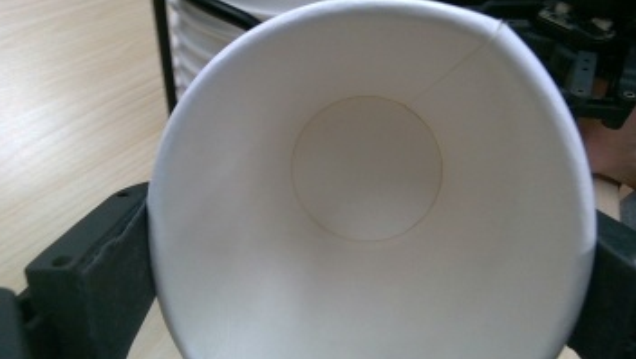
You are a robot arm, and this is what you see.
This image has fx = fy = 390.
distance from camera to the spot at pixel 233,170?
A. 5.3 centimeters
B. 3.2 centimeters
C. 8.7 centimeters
C
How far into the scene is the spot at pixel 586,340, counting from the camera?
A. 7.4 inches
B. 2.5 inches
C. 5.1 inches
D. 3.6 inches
B
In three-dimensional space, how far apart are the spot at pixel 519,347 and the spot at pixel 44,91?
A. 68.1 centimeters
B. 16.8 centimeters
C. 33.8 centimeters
C
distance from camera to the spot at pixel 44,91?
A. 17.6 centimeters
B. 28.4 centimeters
B
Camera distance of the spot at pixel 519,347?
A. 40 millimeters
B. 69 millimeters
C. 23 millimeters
B
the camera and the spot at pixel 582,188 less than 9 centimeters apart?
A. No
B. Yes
B
